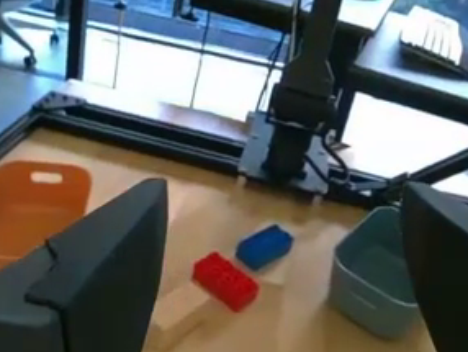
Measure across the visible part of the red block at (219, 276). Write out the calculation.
True size ≈ 6.9 cm
Edge pixels: (198, 260), (251, 301)
Apparent size = √((251 − 198)² + (301 − 260)²) = 67 px
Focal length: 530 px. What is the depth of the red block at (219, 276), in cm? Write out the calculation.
Distance from the camera = focal length × true size ÷ apparent size = 530 × 6.9 ÷ 67 = 54.6 cm
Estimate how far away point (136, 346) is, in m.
0.08
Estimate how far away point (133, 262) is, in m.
0.08
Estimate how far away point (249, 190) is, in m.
0.74
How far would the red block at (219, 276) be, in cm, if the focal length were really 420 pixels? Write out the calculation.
Distance from the camera = focal length × true size ÷ apparent size = 420 × 6.9 ÷ 67 = 43.3 cm
